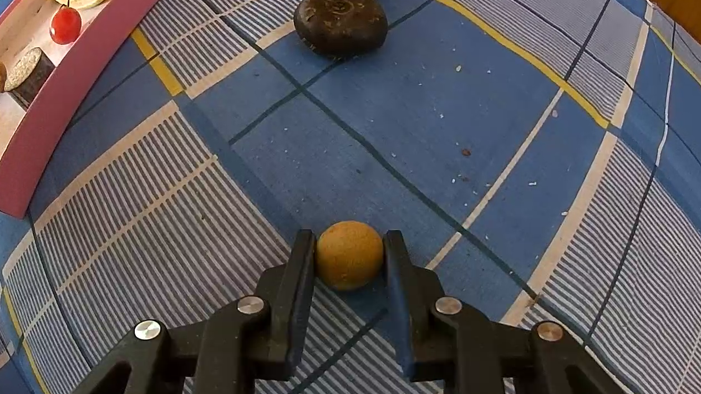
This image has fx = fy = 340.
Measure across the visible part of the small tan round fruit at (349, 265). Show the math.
Real span ≈ 2.4 cm
Opposite edges: (349, 221), (349, 290)
Apparent span = 290 − 221 = 69 px
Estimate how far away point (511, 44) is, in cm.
17.7
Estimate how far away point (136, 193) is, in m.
0.129
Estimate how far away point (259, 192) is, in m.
0.133
